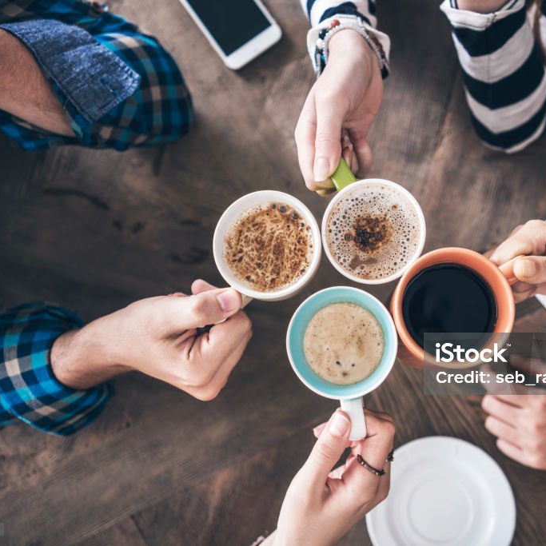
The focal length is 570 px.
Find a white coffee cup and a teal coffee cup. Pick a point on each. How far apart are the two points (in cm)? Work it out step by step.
White coffee cup: pixel (358, 185), depth ≈ 47.5 cm
Teal coffee cup: pixel (331, 388), depth ≈ 48.1 cm
Difference across the image ≈ 17.0 cm
Depth difference = 48.1 − 47.5 = 0.6 cm
Straight-line distance = √(difference across the image² + depth difference²) = √(17.0² + 0.6²) = 17.0 cm
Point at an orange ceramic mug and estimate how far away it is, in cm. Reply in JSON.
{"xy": [472, 264], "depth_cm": 47.3}
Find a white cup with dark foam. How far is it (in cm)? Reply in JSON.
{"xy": [372, 228], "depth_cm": 49.5}
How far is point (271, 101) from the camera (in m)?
0.652
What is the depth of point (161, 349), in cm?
49.6
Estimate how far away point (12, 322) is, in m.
0.568
